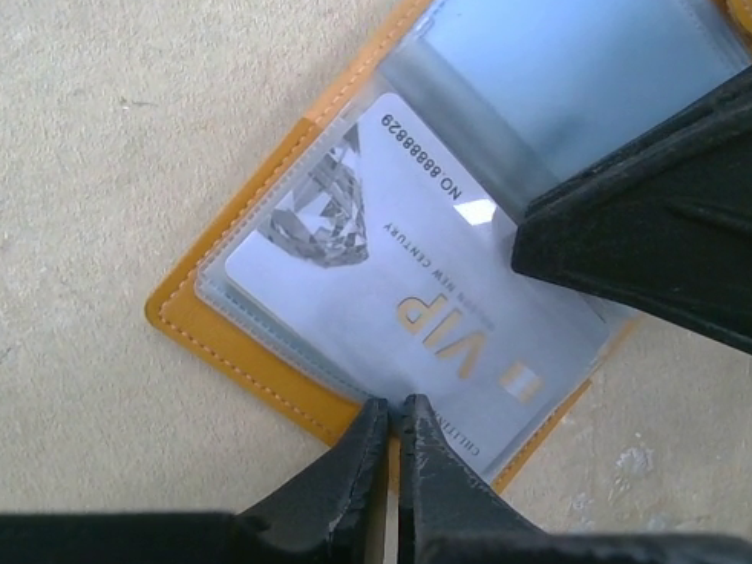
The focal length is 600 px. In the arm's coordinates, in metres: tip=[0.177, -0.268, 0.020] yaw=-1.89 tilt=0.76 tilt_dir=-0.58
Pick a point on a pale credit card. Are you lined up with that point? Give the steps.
Pale credit card: pixel (380, 255)
Going straight down, the gripper lands at: (390, 401)
Offset right in the picture ≈ -0.004 m
Offset up in the picture ≈ 0.039 m
Picture right, in the arm's axes = (cos(yaw), sin(yaw)) = (cos(-1.89), sin(-1.89)) = (-0.314, -0.949)
Picture up, in the arm's axes = (-sin(yaw), cos(yaw)) = (0.949, -0.314)
Move = offset right × picture right + offset up × picture up = -0.004 × (-0.314, -0.949) + 0.039 × (0.949, -0.314) = (0.038, -0.008) m
Goal = tip + move = (0.177, -0.268) + (0.038, -0.008) = (0.215, -0.276) m
Distance to move = √(0.038² + (-0.008)²) = 0.039 m
Lined up (within 0.02 m)? 0.039 ≥ 0.02, so no
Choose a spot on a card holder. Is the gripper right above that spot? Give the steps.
Card holder: pixel (353, 278)
Going straight down, the gripper lands at: (390, 401)
Offset right in the picture ≈ -0.011 m
Offset up in the picture ≈ 0.033 m
Picture right, in the arm's axes = (cos(yaw), sin(yaw)) = (cos(-1.89), sin(-1.89)) = (-0.314, -0.949)
Picture up, in the arm's axes = (-sin(yaw), cos(yaw)) = (0.949, -0.314)
Move = offset right × picture right + offset up × picture up = -0.011 × (-0.314, -0.949) + 0.033 × (0.949, -0.314) = (0.035, 0.000) m
Goal = tip + move = (0.177, -0.268) + (0.035, 0.000) = (0.212, -0.268) m
Distance to move = √(0.035² + 0.000²) = 0.035 m
Lined up (within 0.02 m)? 0.035 ≥ 0.02, so no
